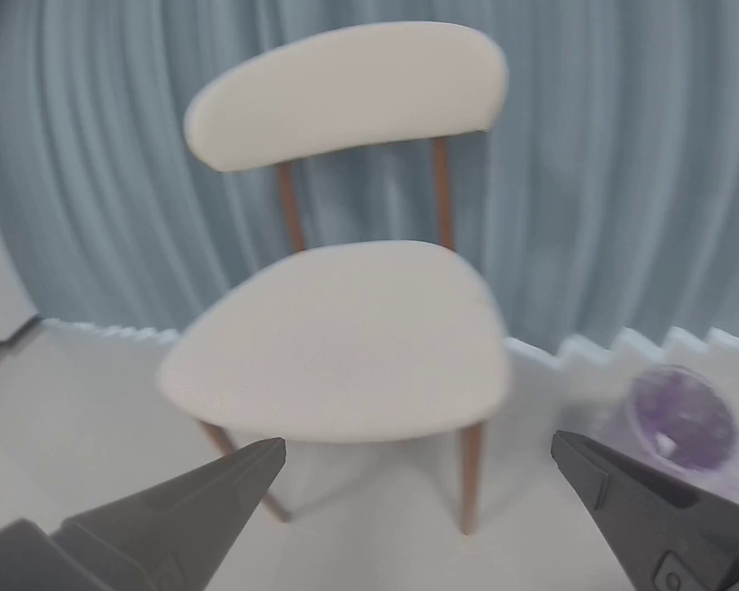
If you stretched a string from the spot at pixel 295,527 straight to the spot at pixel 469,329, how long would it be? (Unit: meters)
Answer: My estimate is 0.57 meters.
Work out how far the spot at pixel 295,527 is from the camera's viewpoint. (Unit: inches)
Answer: 20 inches from the camera.
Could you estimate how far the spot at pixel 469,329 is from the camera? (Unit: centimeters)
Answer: Roughly 27 centimeters.
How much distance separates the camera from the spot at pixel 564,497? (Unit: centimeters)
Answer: Approximately 42 centimeters.
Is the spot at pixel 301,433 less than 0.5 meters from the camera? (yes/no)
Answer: Yes
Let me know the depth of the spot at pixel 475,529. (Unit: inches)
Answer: Around 17 inches.
